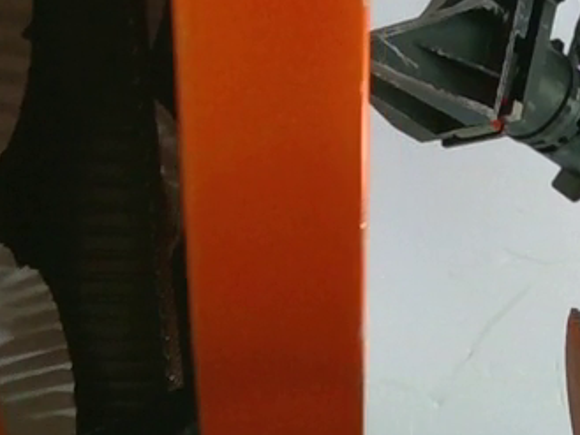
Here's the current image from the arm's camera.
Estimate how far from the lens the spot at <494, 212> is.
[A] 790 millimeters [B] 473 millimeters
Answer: A
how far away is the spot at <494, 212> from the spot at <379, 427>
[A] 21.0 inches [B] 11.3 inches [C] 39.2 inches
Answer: B
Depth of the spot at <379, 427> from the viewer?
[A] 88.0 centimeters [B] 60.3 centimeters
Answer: A
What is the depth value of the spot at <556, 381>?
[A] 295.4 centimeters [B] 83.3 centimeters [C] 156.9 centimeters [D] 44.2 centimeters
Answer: B
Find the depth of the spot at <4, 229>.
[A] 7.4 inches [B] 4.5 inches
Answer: A
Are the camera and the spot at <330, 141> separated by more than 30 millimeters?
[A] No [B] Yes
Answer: B
